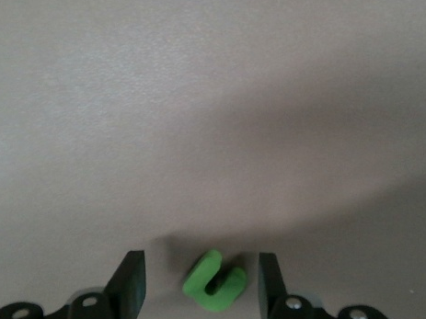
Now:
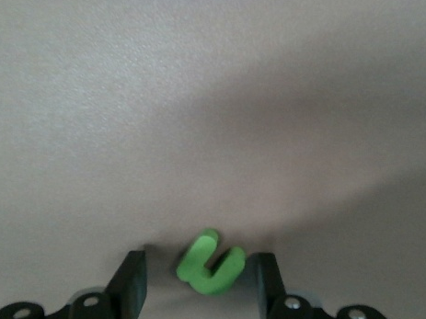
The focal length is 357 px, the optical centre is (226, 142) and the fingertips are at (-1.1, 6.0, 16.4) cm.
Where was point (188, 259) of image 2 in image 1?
[193, 277]
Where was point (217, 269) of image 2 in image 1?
[219, 288]
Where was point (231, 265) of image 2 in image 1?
[232, 284]
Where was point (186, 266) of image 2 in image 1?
[191, 283]
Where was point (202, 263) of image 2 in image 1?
[206, 281]
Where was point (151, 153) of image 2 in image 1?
[159, 158]
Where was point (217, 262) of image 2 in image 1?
[220, 280]
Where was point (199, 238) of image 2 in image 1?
[204, 257]
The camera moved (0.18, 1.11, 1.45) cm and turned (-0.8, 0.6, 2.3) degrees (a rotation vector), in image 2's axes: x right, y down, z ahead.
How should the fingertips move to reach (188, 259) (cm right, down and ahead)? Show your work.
Match in image 1: (193, 277)
Lens distortion: small
With the camera's turn undone = (193, 277) rotated by (0.8, -0.6, -2.3) degrees = (195, 273)
Disparity in y = 273 − 259 = 14 px
Pixels from centre = 273 − 142 = 131 px
Depth = (focal length × move down − pixels from centre × move ahead) ÷ disparity = (357 × 1.11 − 131 × 1.45) ÷ 14 = (396.27 − 189.95) ÷ 14 = 206.32 ÷ 14 = 14.7 cm
Right of the camera = (x − centre x) × depth ÷ focal length = (188 − 226) × 14.7 ÷ 357 = -1.6 cm
Down from the camera = (y − centre y) × depth ÷ focal length = (259 − 142) × 14.7 ÷ 357 = 4.8 cm
From the fingertips = (right, down, depth) − fingertips = (-1.6, 4.8, 14.7) − (-1.1, 6.0, 16.4) = (-0.5, -1.2, -1.7) cm
Between the fingers? maybe
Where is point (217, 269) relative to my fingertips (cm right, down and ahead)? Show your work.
Match in image 1: (219, 288)
Lens distortion: small
With the camera's turn undone = (219, 288) rotated by (0.8, -0.6, -2.3) degrees = (221, 282)
Disparity in y = 282 − 269 = 13 px
Pixels from centre = 282 − 142 = 140 px
Depth = (focal length × move down − pixels from centre × move ahead) ÷ disparity = (357 × 1.11 − 140 × 1.45) ÷ 13 = (396.27 − 203) ÷ 13 = 193.27 ÷ 13 = 14.9 cm
Right of the camera = (x − centre x) × depth ÷ focal length = (217 − 226) × 14.9 ÷ 357 = -0.4 cm
Down from the camera = (y − centre y) × depth ÷ focal length = (269 − 142) × 14.9 ÷ 357 = 5.3 cm
From the fingertips = (right, down, depth) − fingertips = (-0.4, 5.3, 14.9) − (-1.1, 6.0, 16.4) = (0.7, -0.7, -1.5) cm
Between the fingers? yes
